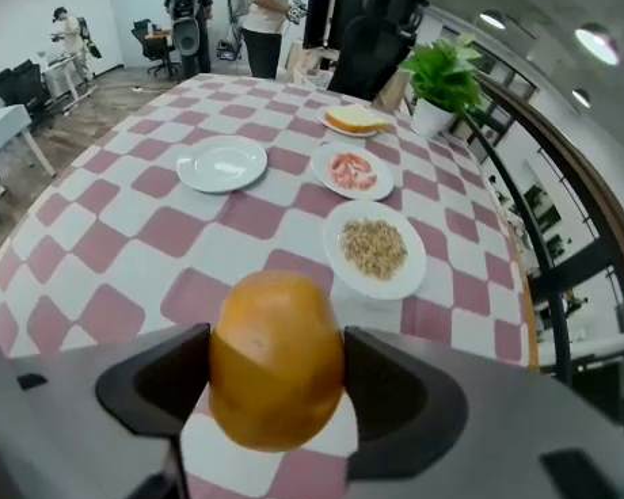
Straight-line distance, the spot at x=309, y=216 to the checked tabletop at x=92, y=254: 13 inches.
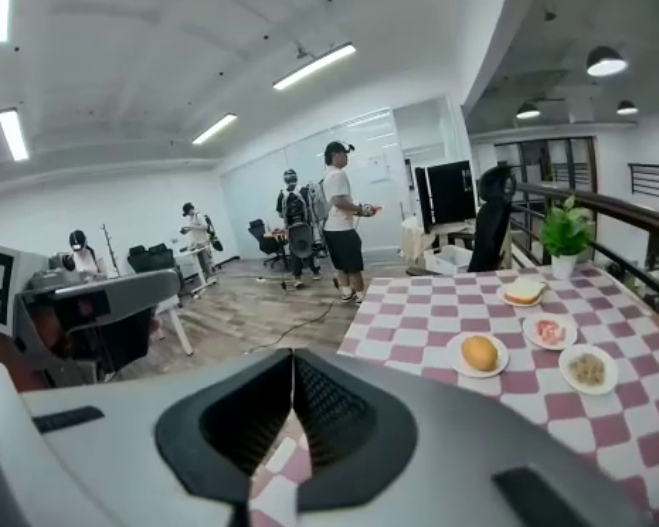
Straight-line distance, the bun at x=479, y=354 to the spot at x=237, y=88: 192 inches.
